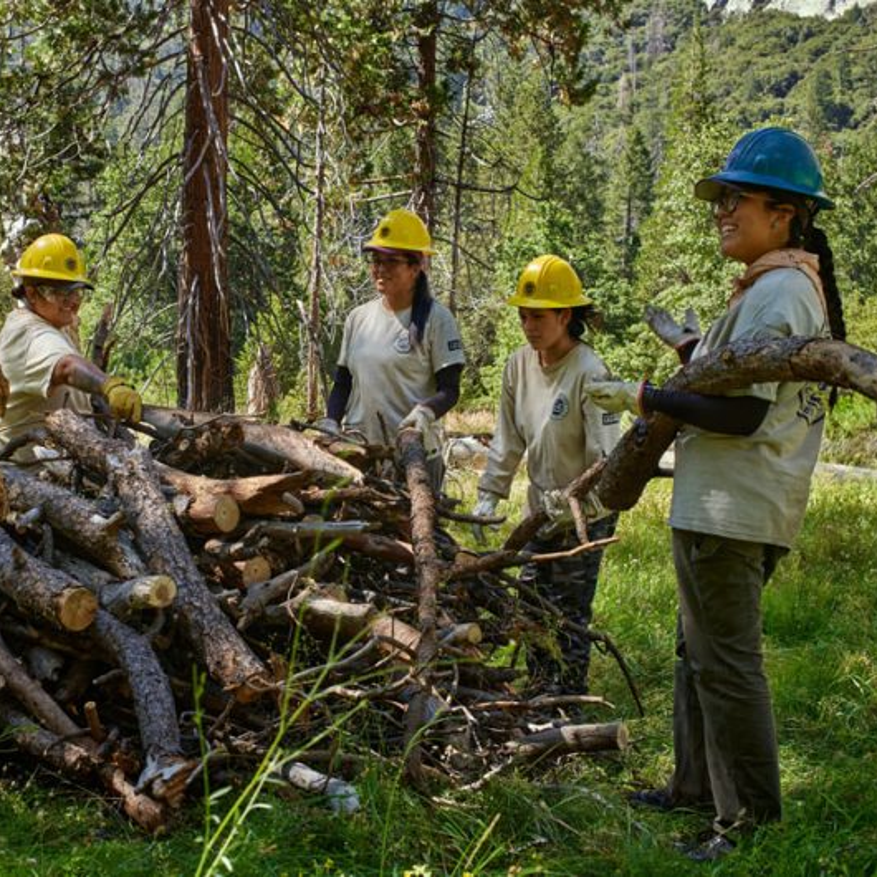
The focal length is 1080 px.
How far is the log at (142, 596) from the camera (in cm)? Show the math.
Edge pixels: (101, 603), (176, 587)
Physical size ≈ 28.3 cm
Size in the image = √((176 - 101)² + (603 - 587)²) = 77 px
Depth = focal length × physical size / size in the image = 1080 × 28.3 / 77 = 396.9 cm
